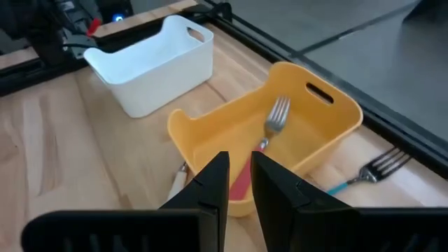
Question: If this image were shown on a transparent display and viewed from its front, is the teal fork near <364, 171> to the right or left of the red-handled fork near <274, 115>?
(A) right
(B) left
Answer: A

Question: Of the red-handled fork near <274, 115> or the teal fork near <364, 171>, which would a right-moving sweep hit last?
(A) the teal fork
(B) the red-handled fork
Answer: A

